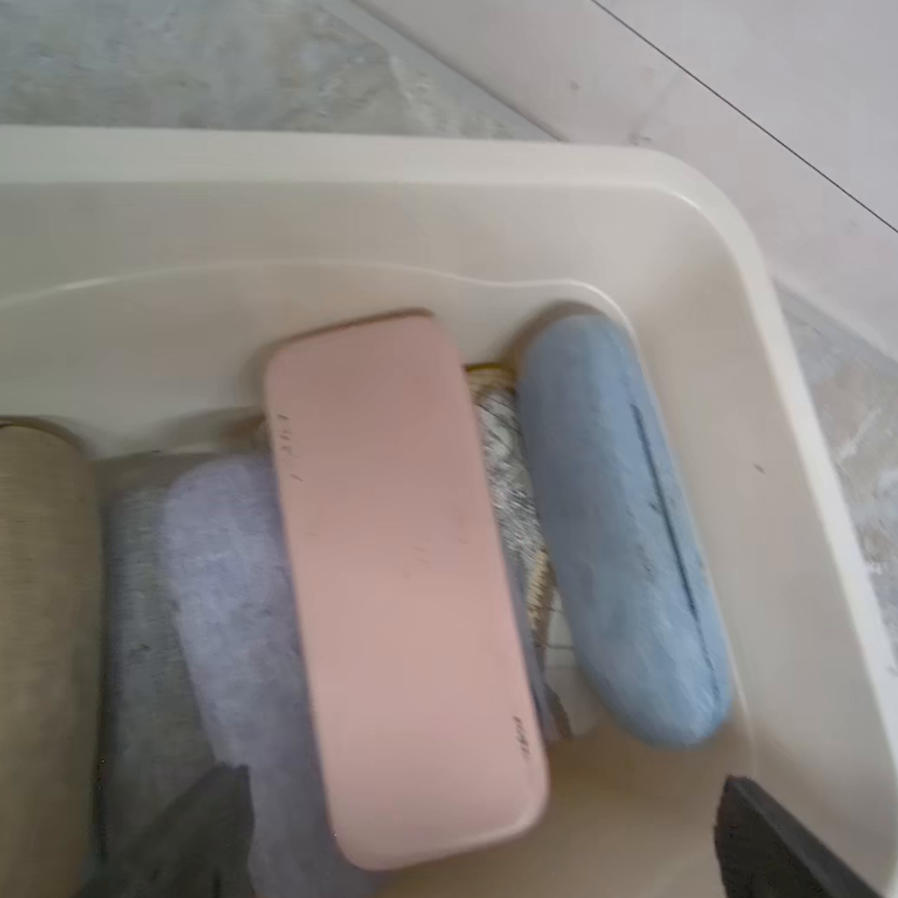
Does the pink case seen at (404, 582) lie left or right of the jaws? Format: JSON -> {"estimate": "left"}
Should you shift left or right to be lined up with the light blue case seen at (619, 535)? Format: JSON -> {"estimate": "right"}
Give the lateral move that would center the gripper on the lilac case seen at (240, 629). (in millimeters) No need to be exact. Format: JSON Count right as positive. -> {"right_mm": -89}
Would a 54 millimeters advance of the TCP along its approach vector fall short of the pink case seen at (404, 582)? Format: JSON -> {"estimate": true}
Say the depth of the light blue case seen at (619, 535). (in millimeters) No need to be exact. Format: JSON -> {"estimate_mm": 213}
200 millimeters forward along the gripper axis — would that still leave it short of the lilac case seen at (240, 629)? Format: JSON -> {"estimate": false}
